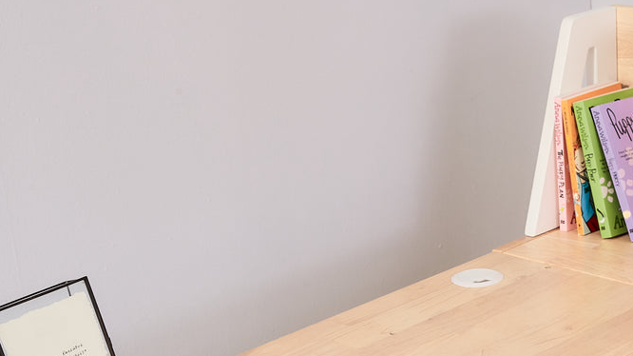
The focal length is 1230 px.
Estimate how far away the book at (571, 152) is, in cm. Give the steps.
Endpoints: (587, 86), (565, 232)
Actual size: about 24.1 cm
Size in the image = sqrt((587 - 565)^2 + (232 - 86)^2) = 148 px
Distance from the camera = focal length * actual size / size in the image = 1230 * 24.1 / 148 = 200.3 cm
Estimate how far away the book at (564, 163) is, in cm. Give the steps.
Endpoints: (560, 97), (566, 231)
Actual size: about 22.2 cm
Size in the image = sqrt((566 - 560)^2 + (231 - 97)^2) = 134 px
Distance from the camera = focal length * actual size / size in the image = 1230 * 22.2 / 134 = 203.8 cm
